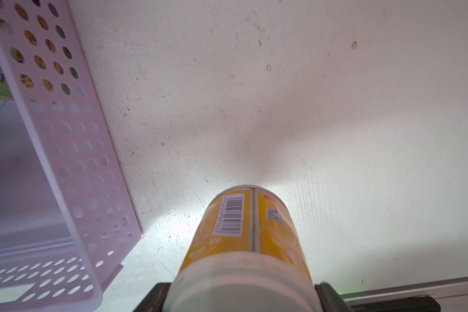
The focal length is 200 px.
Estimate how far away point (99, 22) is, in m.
0.185
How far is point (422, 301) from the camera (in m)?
0.240
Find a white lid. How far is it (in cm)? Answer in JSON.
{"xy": [243, 310], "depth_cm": 6.6}
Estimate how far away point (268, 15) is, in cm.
18.0
